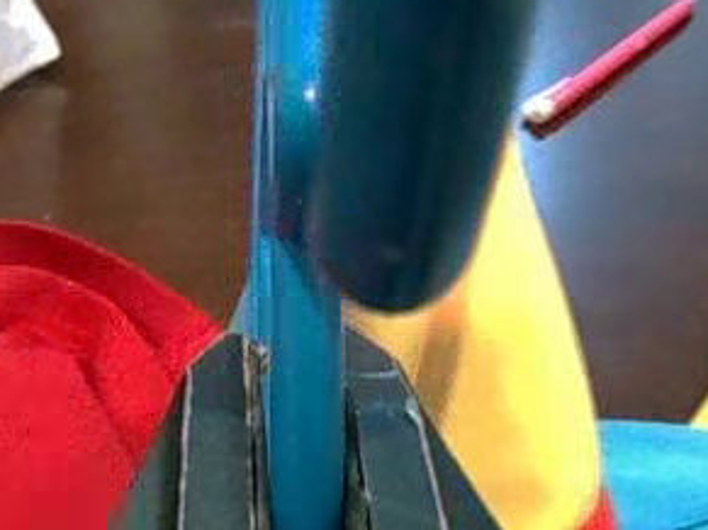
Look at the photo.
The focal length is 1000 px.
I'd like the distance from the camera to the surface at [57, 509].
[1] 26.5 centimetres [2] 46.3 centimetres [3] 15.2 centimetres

[1]

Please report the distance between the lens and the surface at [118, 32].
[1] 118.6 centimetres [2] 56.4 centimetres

[2]

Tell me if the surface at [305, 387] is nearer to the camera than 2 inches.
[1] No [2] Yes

[1]

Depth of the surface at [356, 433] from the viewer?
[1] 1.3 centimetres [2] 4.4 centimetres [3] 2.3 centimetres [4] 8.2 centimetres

[4]

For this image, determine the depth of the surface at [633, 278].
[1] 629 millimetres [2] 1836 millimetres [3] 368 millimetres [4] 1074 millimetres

[3]

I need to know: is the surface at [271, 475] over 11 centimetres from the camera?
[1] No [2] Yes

[1]

